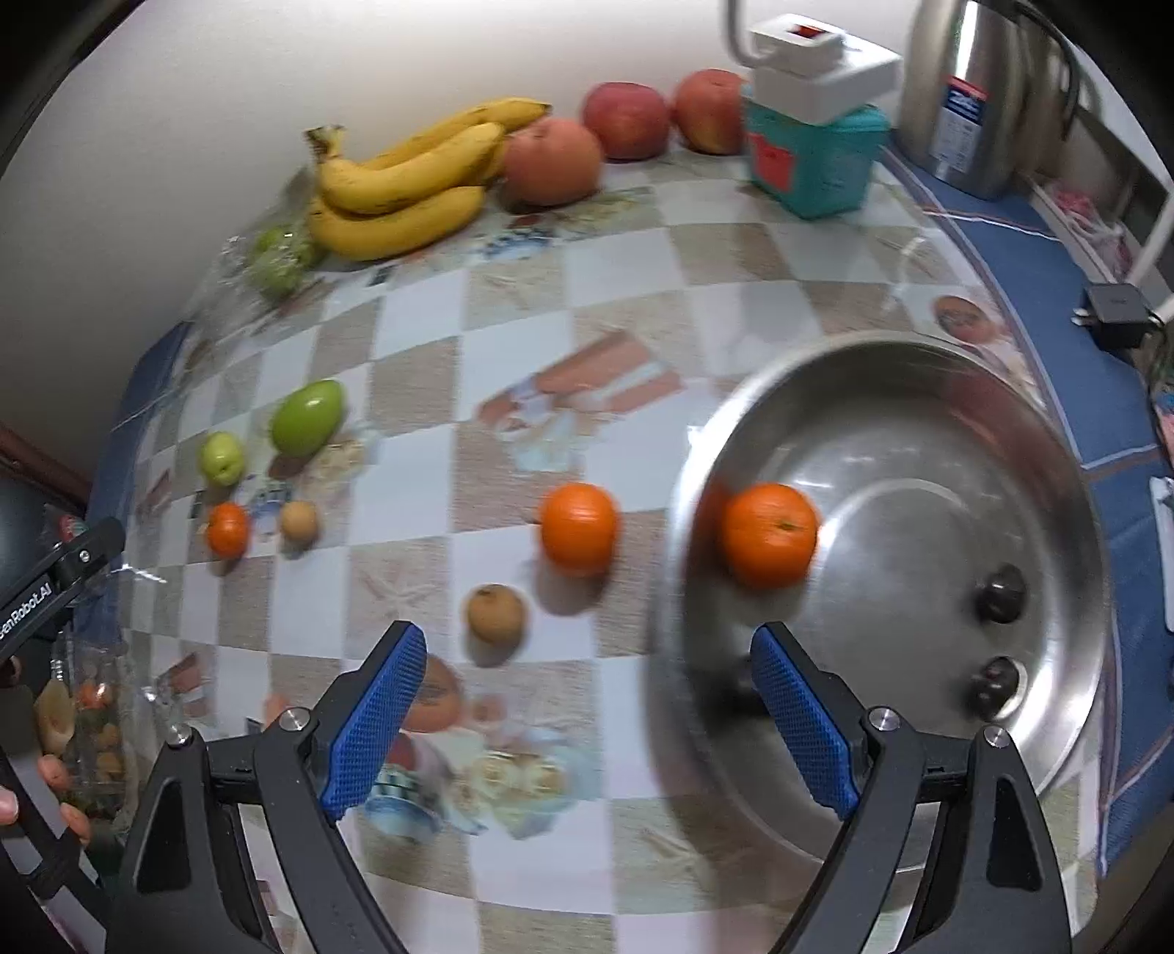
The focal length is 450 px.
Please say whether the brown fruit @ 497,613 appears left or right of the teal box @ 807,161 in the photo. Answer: Left
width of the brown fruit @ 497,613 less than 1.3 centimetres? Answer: Nope
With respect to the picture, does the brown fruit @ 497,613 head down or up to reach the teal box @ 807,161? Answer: Up
